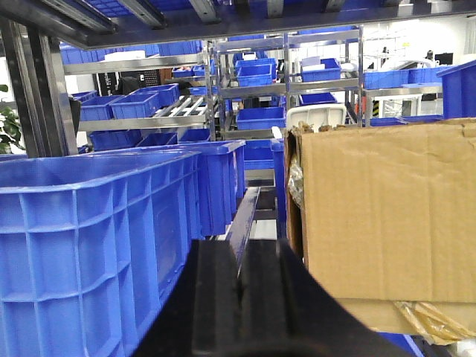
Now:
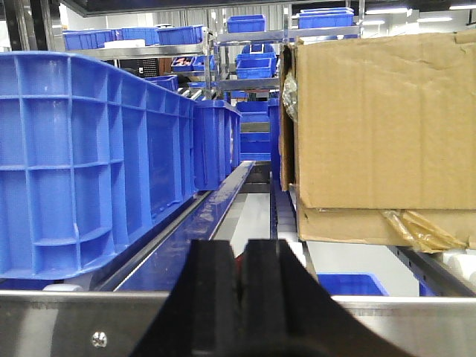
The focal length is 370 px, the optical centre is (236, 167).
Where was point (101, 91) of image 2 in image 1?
[107, 205]
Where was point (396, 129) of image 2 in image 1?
[405, 221]
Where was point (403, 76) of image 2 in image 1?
[411, 168]
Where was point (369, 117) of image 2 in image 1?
[377, 209]
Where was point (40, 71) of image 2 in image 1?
[46, 202]
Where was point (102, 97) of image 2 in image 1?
[108, 210]
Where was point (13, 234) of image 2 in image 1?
out of view
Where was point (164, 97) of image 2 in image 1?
[169, 168]
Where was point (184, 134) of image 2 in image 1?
[189, 191]
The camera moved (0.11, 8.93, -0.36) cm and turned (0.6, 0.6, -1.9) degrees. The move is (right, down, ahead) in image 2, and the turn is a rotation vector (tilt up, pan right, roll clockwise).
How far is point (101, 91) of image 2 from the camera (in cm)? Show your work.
In image 1: (107, 205)
Lens distortion: small
Corrected for the turn = (107, 205) rotated by (-0.6, -0.6, 1.9) degrees = (101, 205)
Parallax in y = 205 − 91 = 114 px
Pixels from centre = 205 − 167 = 38 px
Depth = (focal length × move down − pixels from centre × move ahead) / parallax = (370 × 8.93 − 38 × (-0.36)) / 114 = (3304.1 − (-13.68)) / 114 = 3317.78 / 114 = 29.1 cm
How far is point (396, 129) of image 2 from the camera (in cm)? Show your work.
In image 1: (405, 221)
Lens distortion: small
Corrected for the turn = (405, 221) rotated by (-0.6, -0.6, 1.9) degrees = (399, 230)
Parallax in y = 230 − 129 = 101 px
Pixels from centre = 230 − 167 = 63 px
Depth = (focal length × move down − pixels from centre × move ahead) / parallax = (370 × 8.93 − 63 × (-0.36)) / 101 = (3304.1 − (-22.68)) / 101 = 3326.78 / 101 = 32.9 cm
